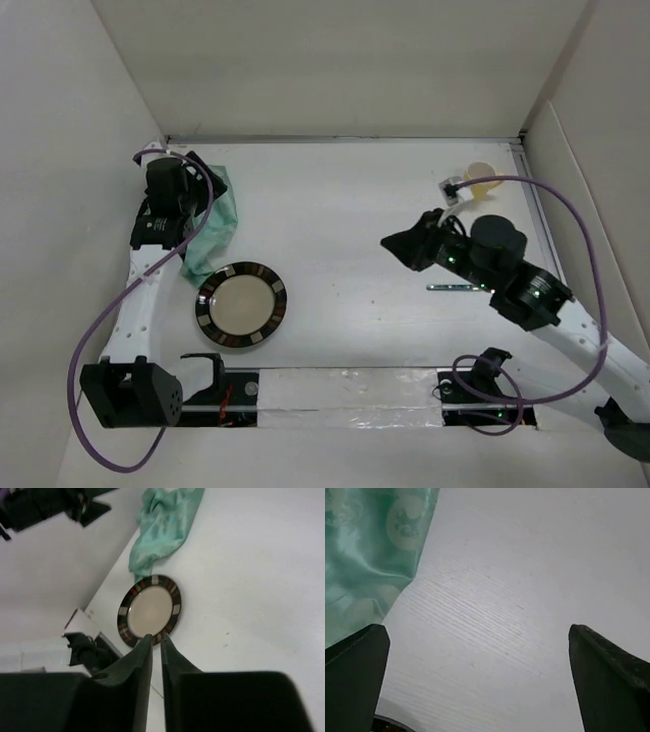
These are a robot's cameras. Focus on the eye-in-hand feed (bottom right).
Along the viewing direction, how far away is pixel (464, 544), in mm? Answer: 413 mm
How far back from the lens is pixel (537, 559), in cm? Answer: 45.2 cm
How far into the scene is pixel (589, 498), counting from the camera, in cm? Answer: 49.7 cm
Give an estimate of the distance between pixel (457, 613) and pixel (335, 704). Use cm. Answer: 30.3 cm
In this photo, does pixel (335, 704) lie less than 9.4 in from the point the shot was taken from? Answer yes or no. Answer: yes
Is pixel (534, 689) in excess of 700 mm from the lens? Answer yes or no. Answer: no
